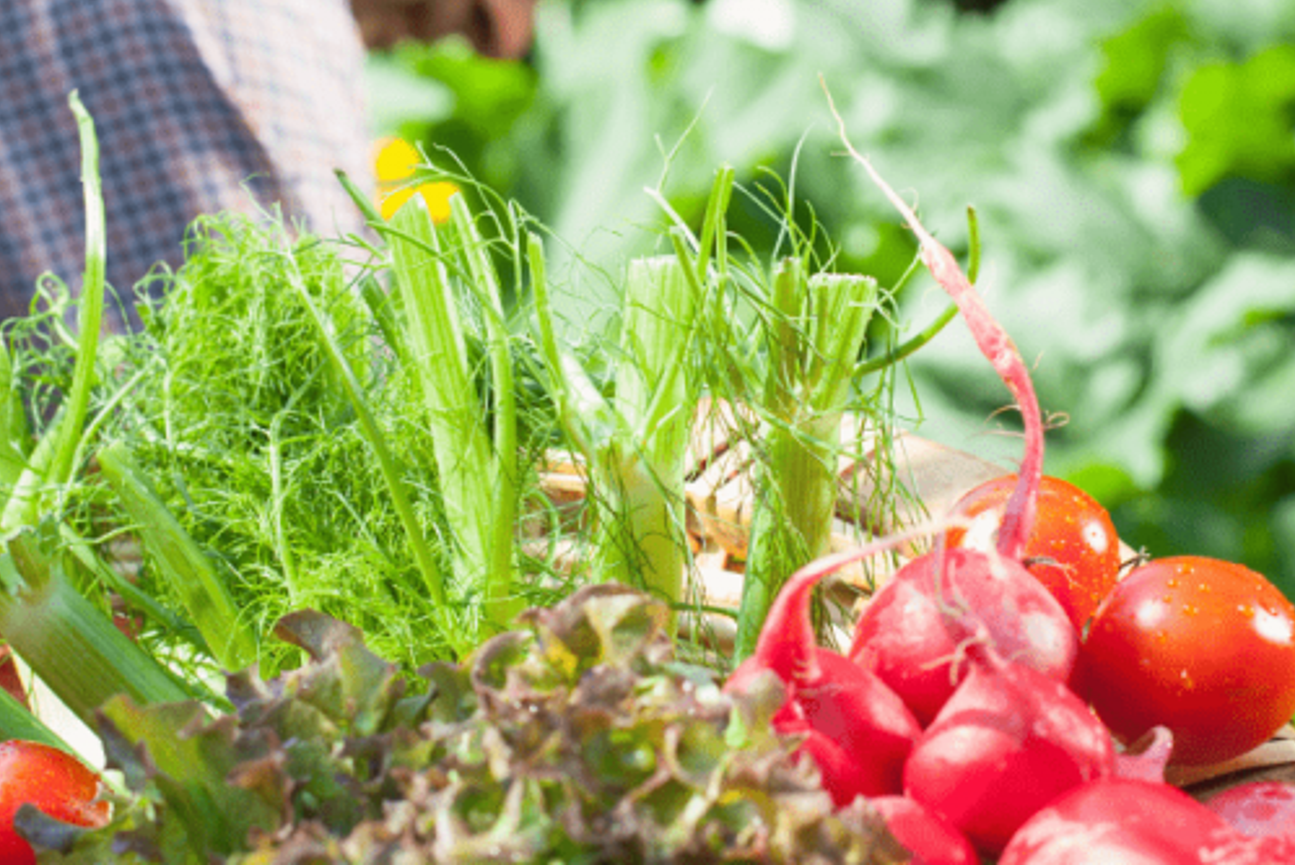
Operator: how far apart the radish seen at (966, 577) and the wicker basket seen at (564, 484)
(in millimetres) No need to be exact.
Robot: 148
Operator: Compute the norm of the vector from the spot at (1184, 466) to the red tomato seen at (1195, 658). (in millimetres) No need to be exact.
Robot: 759
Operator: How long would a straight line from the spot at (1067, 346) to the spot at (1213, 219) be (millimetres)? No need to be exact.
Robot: 120
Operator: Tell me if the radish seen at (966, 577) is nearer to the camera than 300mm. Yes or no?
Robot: No.
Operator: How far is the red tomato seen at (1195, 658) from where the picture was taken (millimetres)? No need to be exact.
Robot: 459
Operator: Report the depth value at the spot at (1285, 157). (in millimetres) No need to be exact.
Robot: 1271
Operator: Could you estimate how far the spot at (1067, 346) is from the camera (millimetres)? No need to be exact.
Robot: 1280
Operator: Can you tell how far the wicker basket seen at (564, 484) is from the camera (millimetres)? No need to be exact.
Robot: 554
